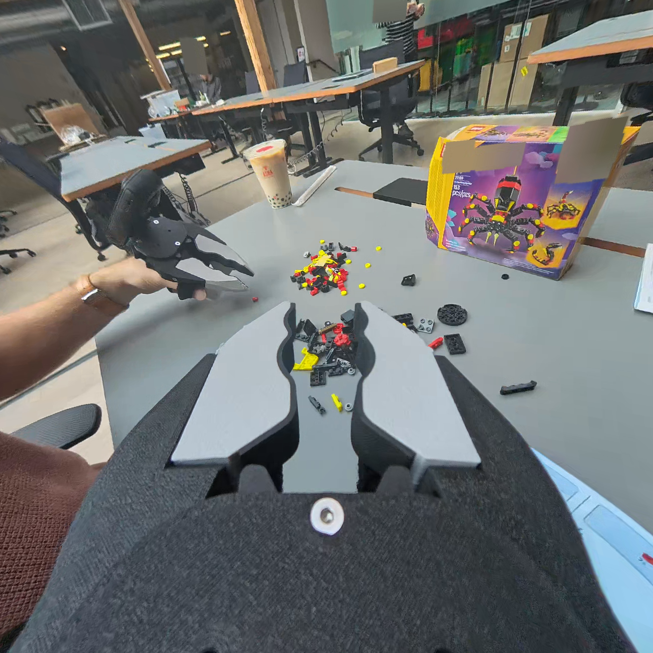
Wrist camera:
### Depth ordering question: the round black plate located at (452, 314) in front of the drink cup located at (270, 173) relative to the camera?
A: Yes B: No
A

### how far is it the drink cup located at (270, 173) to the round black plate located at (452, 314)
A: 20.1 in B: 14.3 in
A

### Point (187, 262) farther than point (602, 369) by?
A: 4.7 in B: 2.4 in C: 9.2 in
A

